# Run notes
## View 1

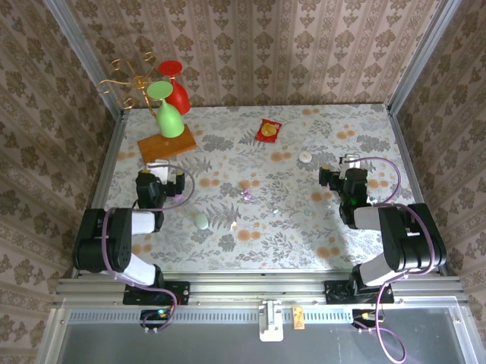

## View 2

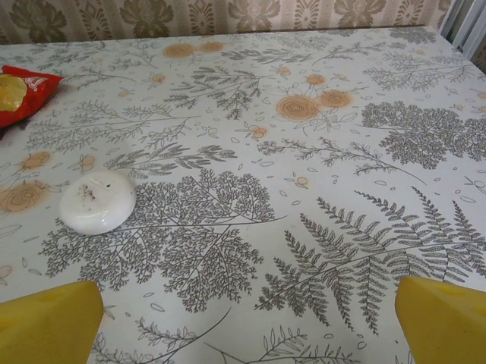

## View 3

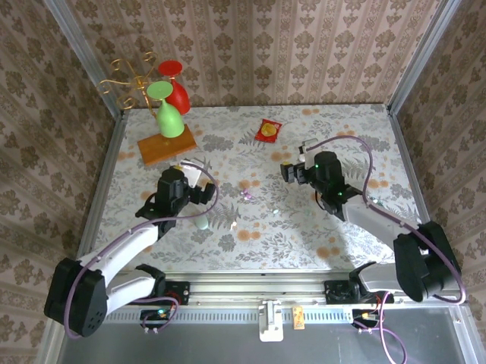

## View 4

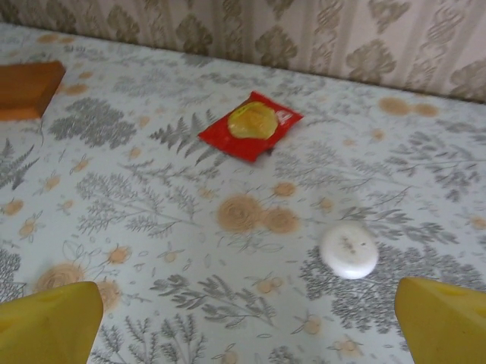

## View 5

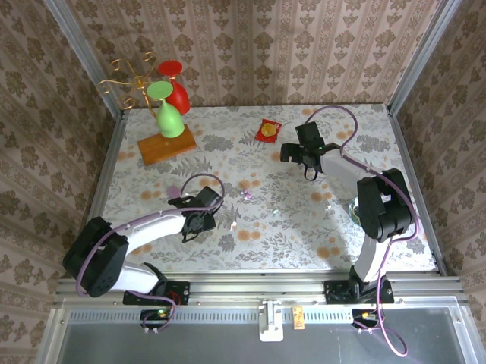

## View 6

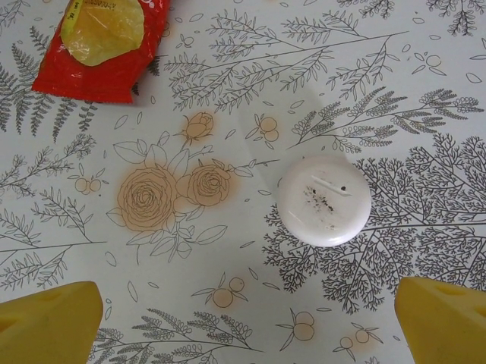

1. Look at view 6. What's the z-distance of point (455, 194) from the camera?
6.4 in
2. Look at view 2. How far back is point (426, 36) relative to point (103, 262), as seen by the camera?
7.7 in
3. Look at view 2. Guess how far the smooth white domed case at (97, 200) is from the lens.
7.5 in
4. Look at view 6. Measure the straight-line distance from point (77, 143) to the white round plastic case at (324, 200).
6.7 in
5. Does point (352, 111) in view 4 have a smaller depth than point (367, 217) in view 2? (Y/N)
N
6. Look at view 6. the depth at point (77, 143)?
8.0 in
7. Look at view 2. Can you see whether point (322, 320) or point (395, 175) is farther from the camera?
point (395, 175)
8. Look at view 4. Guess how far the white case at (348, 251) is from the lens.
9.8 in
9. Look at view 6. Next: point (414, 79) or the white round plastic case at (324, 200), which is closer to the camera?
the white round plastic case at (324, 200)
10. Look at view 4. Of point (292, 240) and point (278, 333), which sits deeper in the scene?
point (292, 240)
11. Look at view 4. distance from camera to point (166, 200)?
12.3 in
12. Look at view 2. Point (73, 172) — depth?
9.3 in
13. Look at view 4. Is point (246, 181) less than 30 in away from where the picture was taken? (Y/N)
Y
